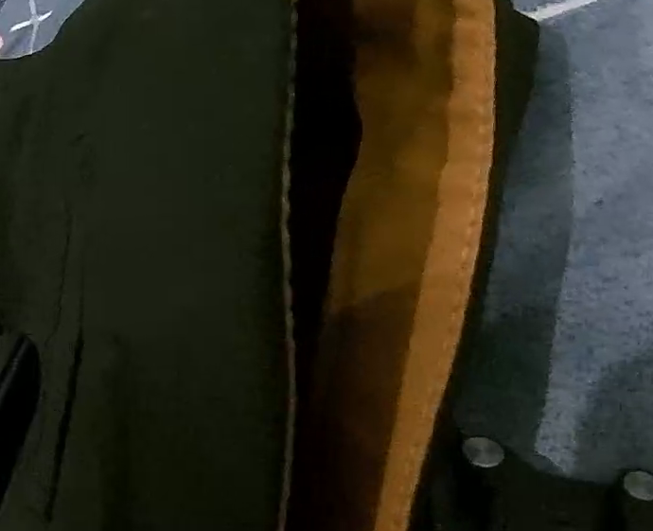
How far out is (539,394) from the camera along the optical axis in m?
0.10

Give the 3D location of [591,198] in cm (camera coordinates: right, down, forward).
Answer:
(4.9, -1.1, 9.9)

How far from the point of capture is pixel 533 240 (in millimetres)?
106

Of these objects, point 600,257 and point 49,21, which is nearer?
point 600,257

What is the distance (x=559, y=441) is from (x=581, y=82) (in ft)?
0.21

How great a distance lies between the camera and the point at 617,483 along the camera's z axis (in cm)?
8.0

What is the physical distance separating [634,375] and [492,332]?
0.096 ft

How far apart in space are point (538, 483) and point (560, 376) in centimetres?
2.4

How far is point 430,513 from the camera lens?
0.248 ft

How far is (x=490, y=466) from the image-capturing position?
0.08 meters

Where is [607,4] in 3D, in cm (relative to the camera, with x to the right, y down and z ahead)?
(6.0, -4.9, 10.0)

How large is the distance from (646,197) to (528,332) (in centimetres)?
3.2

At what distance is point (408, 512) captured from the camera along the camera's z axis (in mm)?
75

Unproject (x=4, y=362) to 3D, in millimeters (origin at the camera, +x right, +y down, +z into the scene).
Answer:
(-54, 18, 89)

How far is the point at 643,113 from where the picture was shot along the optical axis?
9.4 centimetres

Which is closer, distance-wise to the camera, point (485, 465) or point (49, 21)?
point (485, 465)

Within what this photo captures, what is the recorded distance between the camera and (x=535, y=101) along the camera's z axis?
0.11m

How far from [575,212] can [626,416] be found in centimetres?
3.7

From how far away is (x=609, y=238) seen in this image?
96mm

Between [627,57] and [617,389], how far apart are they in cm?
5.9
